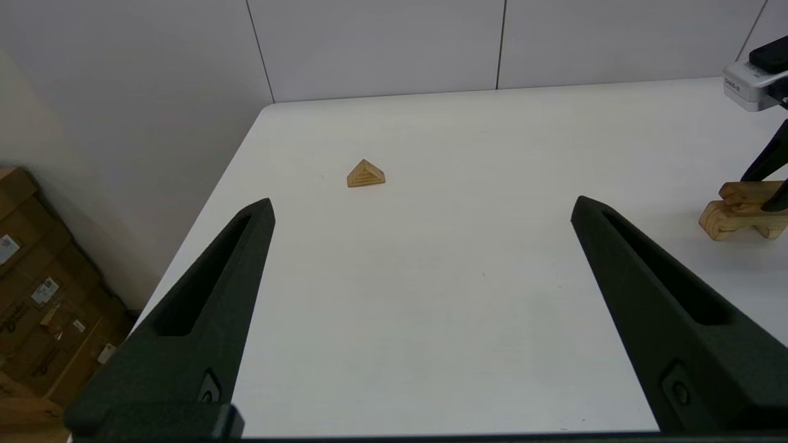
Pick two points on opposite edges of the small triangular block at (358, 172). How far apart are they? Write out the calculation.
Actual span ≈ 4.3 cm
Opposite edges: (347, 174), (380, 170)
Span in pixels = √((380 − 347)² + (174 − 170)²) = 33 px
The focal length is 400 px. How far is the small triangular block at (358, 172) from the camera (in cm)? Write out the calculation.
Depth = focal length × actual span ÷ span in pixels = 400 × 4.3 ÷ 33 = 52.1 cm
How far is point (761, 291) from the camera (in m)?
0.35
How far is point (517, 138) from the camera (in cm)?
57.0
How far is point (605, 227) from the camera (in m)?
0.11
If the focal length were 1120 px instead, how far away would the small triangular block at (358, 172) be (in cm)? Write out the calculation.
Depth = focal length × actual span ÷ span in pixels = 1120 × 4.3 ÷ 33 = 145.9 cm
